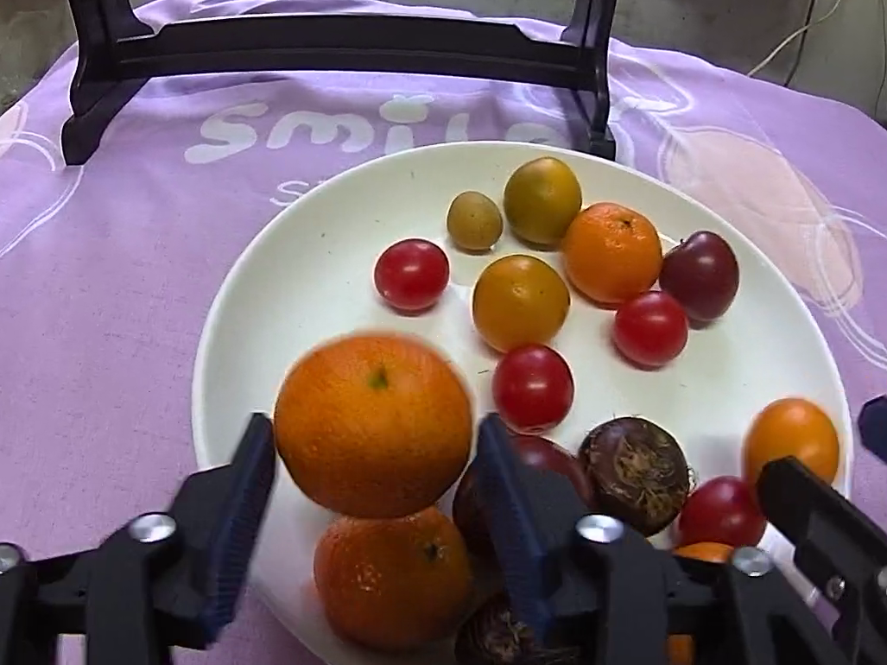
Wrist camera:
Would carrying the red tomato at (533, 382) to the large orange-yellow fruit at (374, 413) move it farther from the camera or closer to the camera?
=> closer
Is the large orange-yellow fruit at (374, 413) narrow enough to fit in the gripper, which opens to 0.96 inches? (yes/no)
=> no
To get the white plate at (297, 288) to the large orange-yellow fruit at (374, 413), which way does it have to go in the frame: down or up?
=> down
